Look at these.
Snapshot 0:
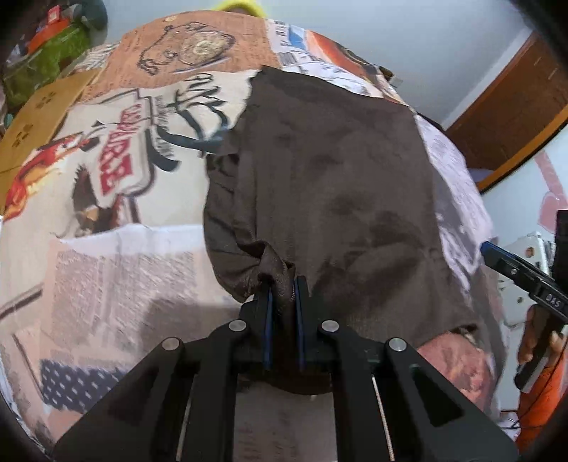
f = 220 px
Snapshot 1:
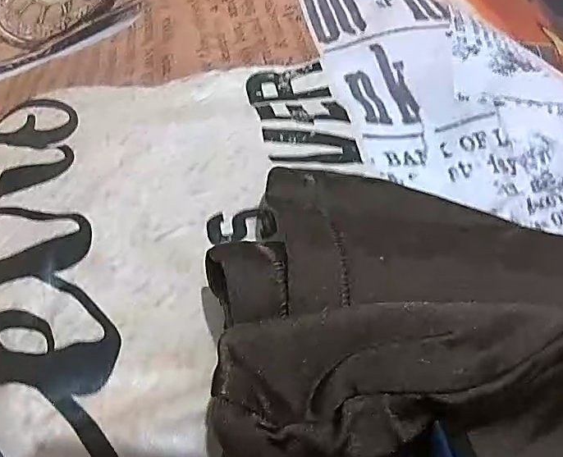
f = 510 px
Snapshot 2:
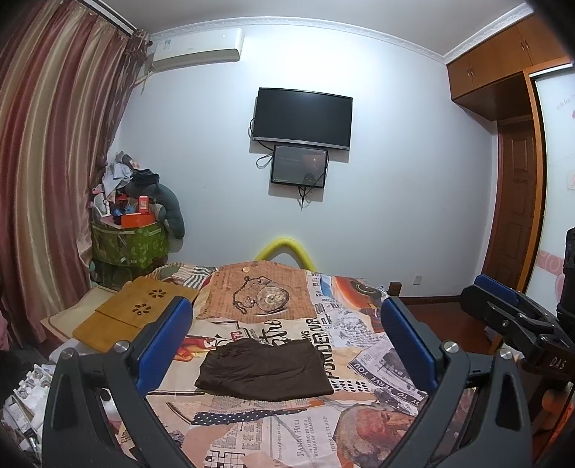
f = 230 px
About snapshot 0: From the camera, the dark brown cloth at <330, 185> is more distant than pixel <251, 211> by 2.3 cm.
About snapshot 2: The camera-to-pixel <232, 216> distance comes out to 173.6 cm.
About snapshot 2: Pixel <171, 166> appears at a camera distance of 163.9 cm.
